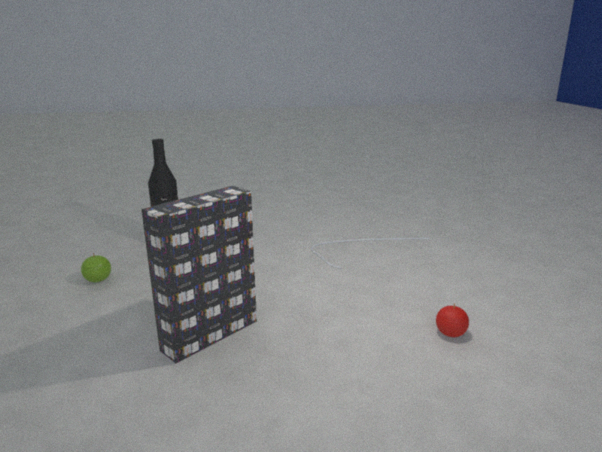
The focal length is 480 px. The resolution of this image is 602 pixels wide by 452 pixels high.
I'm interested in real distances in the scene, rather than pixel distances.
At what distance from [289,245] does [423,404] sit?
688mm

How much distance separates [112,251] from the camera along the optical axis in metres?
1.341

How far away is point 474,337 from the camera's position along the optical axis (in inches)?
37.35

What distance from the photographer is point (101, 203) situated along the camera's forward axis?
174.0 centimetres

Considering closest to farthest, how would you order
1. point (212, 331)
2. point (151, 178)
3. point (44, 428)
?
point (44, 428) → point (212, 331) → point (151, 178)

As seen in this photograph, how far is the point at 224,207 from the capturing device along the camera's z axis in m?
0.866

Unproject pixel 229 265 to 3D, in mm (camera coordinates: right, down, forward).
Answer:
(-134, 74, 910)

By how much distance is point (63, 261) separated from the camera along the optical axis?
1.287 metres

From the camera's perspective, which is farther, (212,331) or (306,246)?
(306,246)

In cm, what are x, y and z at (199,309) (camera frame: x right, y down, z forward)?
(-18.5, 15.2, 88.2)

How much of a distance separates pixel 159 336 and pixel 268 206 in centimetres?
87.2

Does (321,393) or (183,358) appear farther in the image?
(183,358)

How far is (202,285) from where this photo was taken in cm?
87.3

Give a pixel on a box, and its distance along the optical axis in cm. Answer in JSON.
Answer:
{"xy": [201, 269], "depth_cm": 86.2}

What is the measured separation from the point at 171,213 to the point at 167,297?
0.148 metres

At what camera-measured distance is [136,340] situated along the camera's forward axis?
94.2 cm

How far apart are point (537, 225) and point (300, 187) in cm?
86.3

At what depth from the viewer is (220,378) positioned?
836 millimetres
